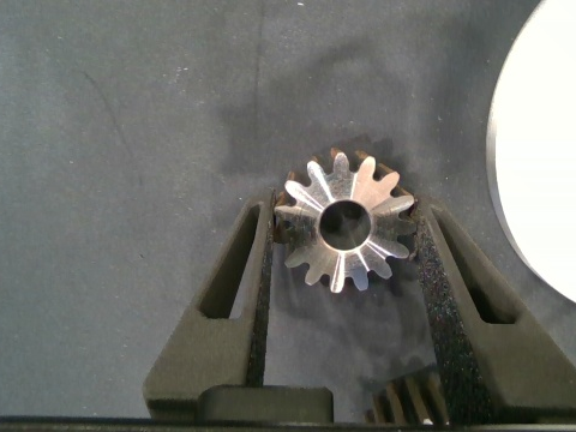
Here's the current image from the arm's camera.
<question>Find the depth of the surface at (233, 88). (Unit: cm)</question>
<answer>12.6</answer>
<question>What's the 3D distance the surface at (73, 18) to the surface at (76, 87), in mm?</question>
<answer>20</answer>
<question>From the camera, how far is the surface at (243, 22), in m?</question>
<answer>0.122</answer>
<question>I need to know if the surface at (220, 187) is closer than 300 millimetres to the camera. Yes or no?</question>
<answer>yes</answer>
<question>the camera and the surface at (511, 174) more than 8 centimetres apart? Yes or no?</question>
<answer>yes</answer>
